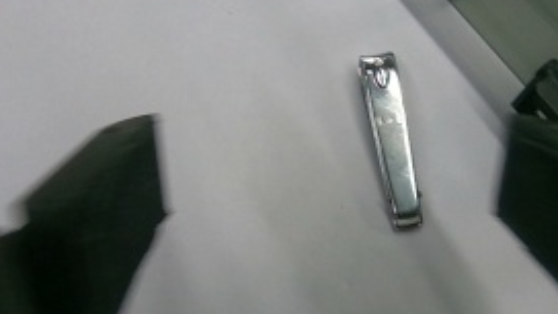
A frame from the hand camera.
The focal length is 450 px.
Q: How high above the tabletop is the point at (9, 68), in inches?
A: It's 0.0 inches up.
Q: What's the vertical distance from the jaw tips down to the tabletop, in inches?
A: I'd estimate 1.1 inches.
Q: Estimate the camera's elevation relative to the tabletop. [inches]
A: The camera is at 5.4 inches.
